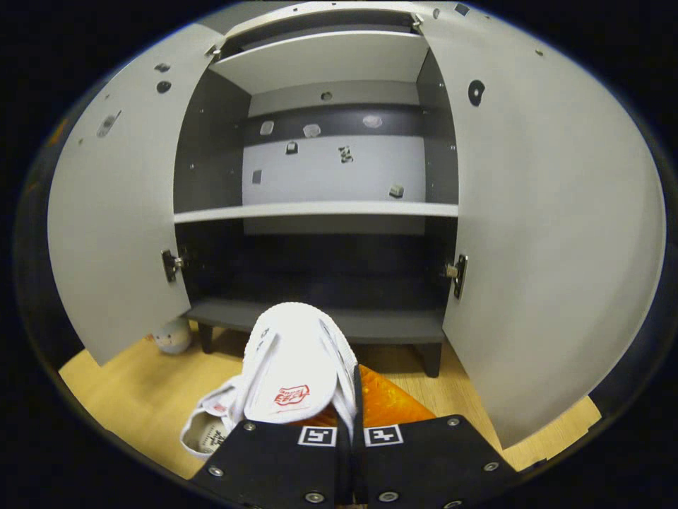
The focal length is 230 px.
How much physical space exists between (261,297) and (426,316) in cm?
31.7

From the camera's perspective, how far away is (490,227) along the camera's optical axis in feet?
0.636

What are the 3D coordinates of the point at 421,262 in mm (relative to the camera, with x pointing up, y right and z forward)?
(-22, 206, 537)

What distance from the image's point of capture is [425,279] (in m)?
0.503

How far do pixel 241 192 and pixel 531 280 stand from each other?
64.3 centimetres

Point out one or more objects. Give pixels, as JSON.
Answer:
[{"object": "white shoe", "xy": [292, 353]}, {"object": "open doors", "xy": [119, 198]}]

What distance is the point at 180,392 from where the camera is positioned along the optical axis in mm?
267

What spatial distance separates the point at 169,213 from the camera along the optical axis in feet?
1.029

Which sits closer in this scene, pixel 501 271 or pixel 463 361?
pixel 501 271

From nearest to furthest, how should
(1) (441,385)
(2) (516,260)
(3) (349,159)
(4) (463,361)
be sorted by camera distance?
(2) (516,260) → (4) (463,361) → (1) (441,385) → (3) (349,159)

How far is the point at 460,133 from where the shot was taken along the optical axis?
0.222 meters

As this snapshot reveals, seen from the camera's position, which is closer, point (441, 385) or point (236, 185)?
point (441, 385)

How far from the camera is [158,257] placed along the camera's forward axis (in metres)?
0.291

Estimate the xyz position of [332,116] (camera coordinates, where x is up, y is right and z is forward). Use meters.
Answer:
(0.404, -0.018, 0.483)

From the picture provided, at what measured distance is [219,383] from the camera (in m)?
0.317

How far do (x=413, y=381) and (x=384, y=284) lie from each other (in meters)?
0.248

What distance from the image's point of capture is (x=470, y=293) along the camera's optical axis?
23.6 cm

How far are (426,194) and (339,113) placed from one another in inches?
12.97
